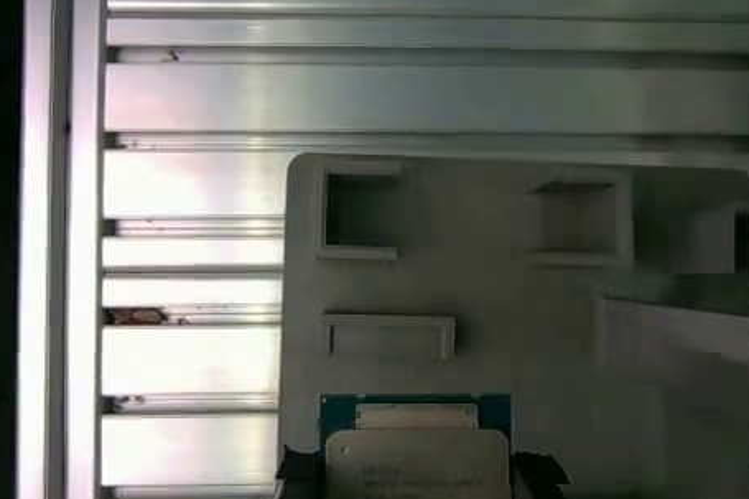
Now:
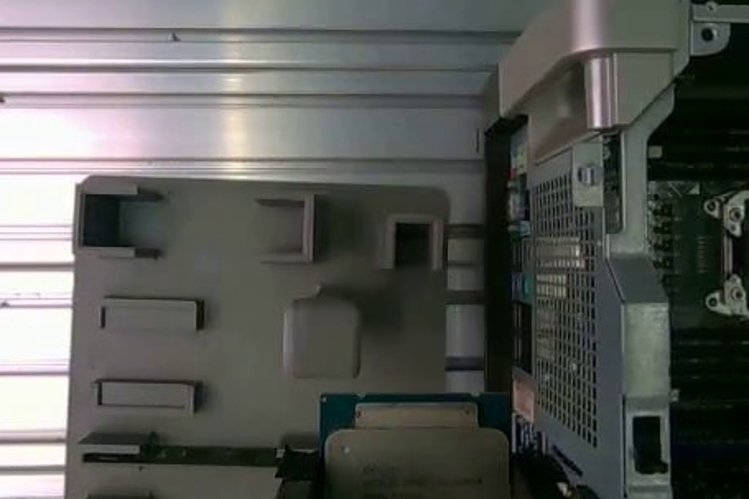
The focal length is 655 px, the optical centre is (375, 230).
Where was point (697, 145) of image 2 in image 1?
out of view
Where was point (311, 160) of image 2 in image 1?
[579, 135]
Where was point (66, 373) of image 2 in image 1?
[270, 410]
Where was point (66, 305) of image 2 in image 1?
[265, 322]
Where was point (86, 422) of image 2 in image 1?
hidden
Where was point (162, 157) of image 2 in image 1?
[383, 129]
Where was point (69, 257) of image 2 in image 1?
[275, 260]
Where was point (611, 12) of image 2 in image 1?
out of view
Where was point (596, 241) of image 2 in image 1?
out of view
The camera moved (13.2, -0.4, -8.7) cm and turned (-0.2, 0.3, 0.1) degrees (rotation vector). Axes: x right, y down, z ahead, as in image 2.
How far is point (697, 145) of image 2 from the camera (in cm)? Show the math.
In image 1: out of view, so can't triangulate
Estimated depth ≈ 38.2 cm
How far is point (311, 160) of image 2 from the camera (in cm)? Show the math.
In image 1: (579, 135)
Lens distortion: small
With the camera's turn undone = (579, 135) rotated by (0.2, -0.3, -0.1) degrees = (575, 132)
Disparity in x = 575 − 311 = 264 px
Pixels from centre = 575 − 375 = 200 px
Depth = (focal length × move right − pixels from centre × move ahead) / disparity = (655 × 13.2 − 200 × (-8.7)) / 264 = (8646 − (-1740)) / 264 = 10386 / 264 = 39.3 cm
